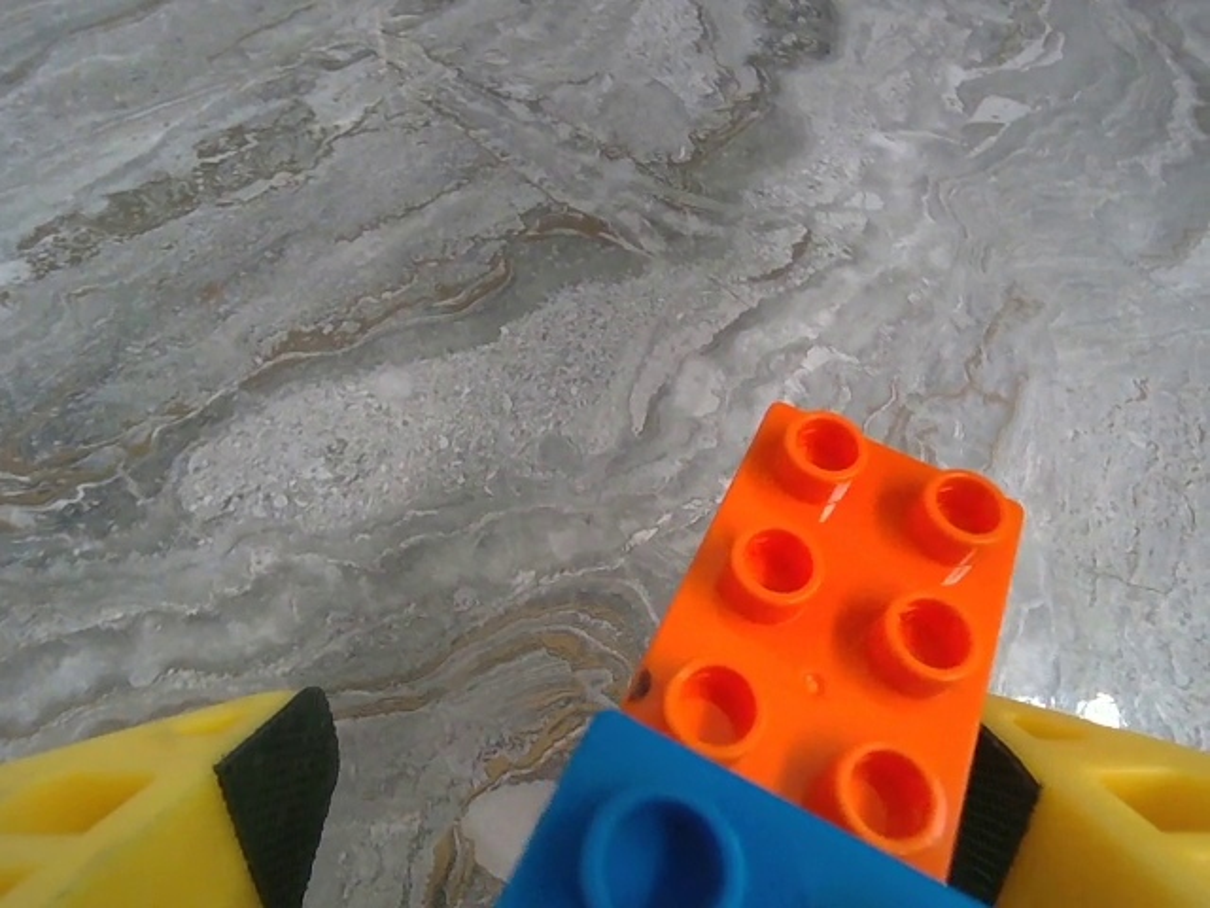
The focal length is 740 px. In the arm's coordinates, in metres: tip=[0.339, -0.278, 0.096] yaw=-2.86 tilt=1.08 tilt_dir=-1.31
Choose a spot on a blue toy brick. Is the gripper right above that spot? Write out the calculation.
Blue toy brick: pixel (649, 827)
Spot straight below the gripper: (624, 734)
Offset right in the image ≈ 0.000 m
Offset up in the image ≈ -0.019 m
Image right, in the arm's axes = (cos(yaw), sin(yaw)) = (cos(-2.86), sin(-2.86)) = (-0.961, -0.278)
Image up, in the arm's axes = (-sin(yaw), cos(yaw)) = (0.278, -0.961)
Move = offset right * image right + offset up * image up = 0.000 * (-0.961, -0.278) + (-0.019) * (0.278, -0.961) = (-0.005, 0.018) m
Target = tip + move = (0.339, -0.278) + (-0.005, 0.018) = (0.334, -0.260) m
Distance to move = sqrt((-0.005)^2 + 0.018^2) = 0.019 m
Lined up (within 0.02 m)? 0.019 < 0.02, so yes
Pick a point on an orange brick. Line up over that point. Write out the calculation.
Orange brick: pixel (821, 653)
Spot straight below the gripper: (624, 734)
Offset right in the image ≈ 0.018 m
Offset up in the image ≈ 0.000 m
Image right, in the arm's axes = (cos(yaw), sin(yaw)) = (cos(-2.86), sin(-2.86)) = (-0.961, -0.278)
Image up, in the arm's axes = (-sin(yaw), cos(yaw)) = (0.278, -0.961)
Move = offset right * image right + offset up * image up = 0.018 * (-0.961, -0.278) + 0.000 * (0.278, -0.961) = (-0.017, -0.005) m
Target = tip + move = (0.339, -0.278) + (-0.017, -0.005) = (0.322, -0.283) m
Distance to move = sqrt((-0.017)^2 + (-0.005)^2) = 0.018 m
Lined up to begin with (within 0.02 m)? 0.018 < 0.02, so yes
